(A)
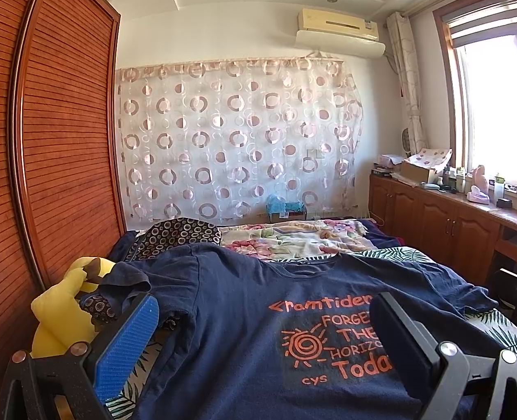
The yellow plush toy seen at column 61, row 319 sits 36cm from the camera.
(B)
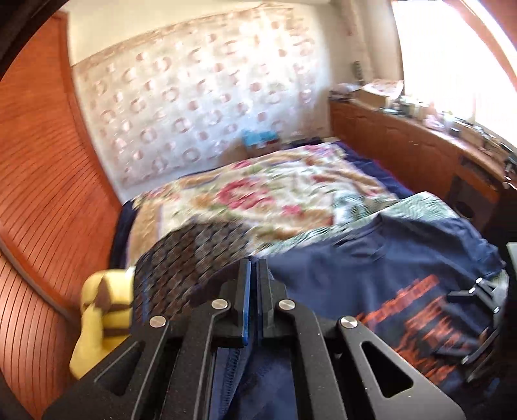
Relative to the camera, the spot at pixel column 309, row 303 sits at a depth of 25cm.
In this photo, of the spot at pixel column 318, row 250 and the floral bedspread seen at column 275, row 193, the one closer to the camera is the spot at pixel column 318, row 250.
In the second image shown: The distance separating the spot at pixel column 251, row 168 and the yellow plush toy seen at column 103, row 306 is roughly 105cm.
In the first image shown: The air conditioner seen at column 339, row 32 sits 176cm from the camera.
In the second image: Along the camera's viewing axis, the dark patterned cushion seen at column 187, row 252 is 26cm out.
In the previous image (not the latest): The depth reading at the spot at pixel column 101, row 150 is 102cm.
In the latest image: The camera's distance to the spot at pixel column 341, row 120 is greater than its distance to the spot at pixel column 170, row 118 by 26cm.
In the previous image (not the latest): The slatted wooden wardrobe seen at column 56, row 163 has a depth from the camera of 67cm.
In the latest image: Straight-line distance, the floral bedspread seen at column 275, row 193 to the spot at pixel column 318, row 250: 67cm.
